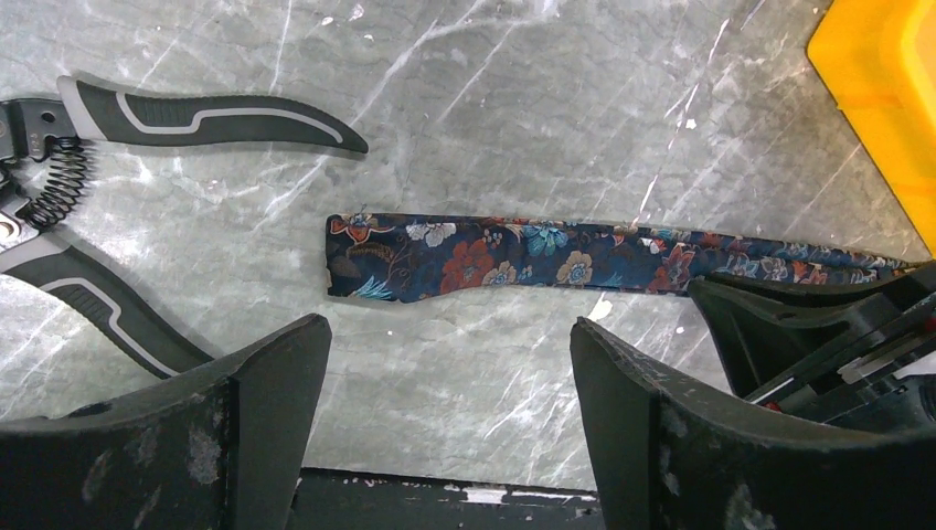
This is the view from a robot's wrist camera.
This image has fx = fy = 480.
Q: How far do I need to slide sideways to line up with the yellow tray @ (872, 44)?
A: 23.4 centimeters to the right
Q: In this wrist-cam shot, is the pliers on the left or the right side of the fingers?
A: left
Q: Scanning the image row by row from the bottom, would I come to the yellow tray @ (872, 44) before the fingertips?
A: no
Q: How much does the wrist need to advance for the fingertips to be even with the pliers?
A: 6.0 centimeters
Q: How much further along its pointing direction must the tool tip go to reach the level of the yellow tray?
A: 18.8 centimeters
